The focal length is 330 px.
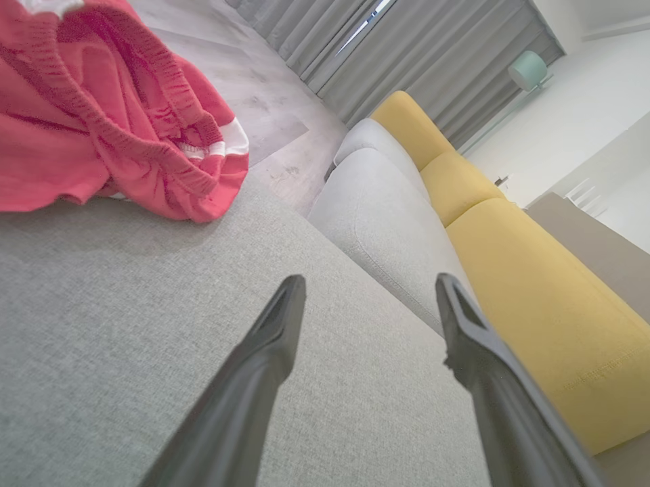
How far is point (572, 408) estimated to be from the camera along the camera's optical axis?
2.223ft

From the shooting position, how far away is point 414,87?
3.391 m

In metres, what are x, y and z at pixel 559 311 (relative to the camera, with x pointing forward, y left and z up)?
(0.806, -0.634, -0.184)

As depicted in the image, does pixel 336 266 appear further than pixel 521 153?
No

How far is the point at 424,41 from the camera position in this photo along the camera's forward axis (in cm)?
321.1

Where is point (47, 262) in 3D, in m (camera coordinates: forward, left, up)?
(0.181, 0.141, -0.010)

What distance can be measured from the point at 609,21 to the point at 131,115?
4067 mm

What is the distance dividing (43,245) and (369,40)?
374.3cm

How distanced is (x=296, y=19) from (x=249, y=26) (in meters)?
0.457

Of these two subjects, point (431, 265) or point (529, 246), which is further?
point (529, 246)

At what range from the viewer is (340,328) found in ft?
1.014

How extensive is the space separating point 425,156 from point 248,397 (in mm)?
2908

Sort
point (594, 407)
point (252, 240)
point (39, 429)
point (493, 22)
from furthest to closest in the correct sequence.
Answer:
point (493, 22)
point (594, 407)
point (252, 240)
point (39, 429)

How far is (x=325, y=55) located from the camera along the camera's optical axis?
11.117ft

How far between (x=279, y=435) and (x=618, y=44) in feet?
11.887

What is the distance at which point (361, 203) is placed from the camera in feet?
2.718

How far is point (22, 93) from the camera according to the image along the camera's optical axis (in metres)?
0.167

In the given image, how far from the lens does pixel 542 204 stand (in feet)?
5.638

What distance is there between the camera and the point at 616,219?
1.565m

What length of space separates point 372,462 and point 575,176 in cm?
208.5

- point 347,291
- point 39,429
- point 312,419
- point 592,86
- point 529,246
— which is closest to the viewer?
point 39,429

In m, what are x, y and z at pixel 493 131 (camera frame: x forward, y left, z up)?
(3.079, -1.650, 1.105)

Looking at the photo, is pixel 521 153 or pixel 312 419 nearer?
pixel 312 419
